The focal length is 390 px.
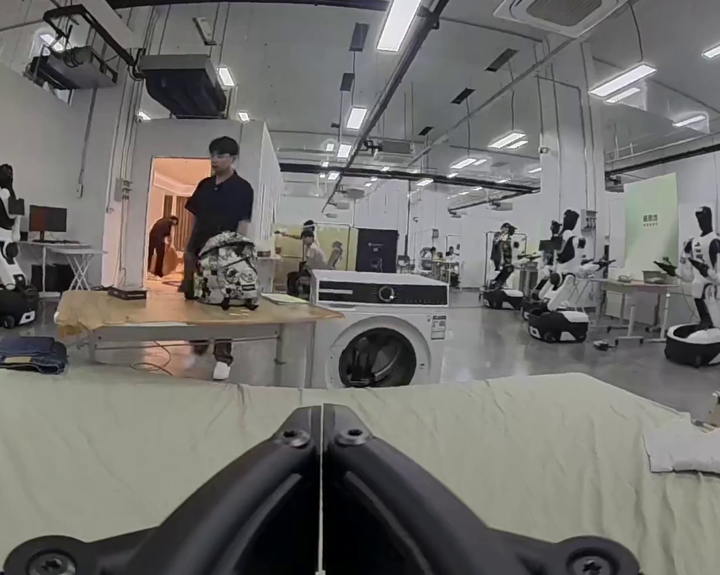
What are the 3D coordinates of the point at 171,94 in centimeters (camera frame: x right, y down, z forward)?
(-285.4, -292.2, 494.9)

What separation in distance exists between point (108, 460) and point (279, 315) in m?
0.848

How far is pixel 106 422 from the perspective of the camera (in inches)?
26.90

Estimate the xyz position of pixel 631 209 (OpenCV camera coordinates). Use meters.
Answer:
(4.048, -1.005, 4.804)

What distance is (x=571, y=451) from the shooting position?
748 millimetres

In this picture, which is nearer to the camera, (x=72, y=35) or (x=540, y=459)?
(x=540, y=459)

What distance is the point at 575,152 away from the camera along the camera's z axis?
20.245 ft

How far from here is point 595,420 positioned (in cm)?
89.1

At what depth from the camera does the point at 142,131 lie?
18.745 ft

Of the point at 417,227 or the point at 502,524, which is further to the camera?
the point at 417,227

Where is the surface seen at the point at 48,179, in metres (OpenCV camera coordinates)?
(-4.618, -1.498, 4.353)

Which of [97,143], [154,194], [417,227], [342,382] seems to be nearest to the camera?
[342,382]

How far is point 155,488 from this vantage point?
1.734ft

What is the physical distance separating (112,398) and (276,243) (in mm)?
6912

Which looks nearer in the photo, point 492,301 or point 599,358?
point 599,358

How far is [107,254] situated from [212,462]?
601.9 cm

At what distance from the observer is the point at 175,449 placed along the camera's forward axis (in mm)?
663

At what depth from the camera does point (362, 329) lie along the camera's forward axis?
5.488 feet

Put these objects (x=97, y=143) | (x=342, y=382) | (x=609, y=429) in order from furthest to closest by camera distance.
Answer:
(x=97, y=143) > (x=342, y=382) > (x=609, y=429)

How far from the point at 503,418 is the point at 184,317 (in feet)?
3.242

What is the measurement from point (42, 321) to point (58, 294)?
1720 millimetres

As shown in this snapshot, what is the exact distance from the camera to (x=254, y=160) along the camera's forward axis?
6172 mm

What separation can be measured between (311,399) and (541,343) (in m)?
3.984
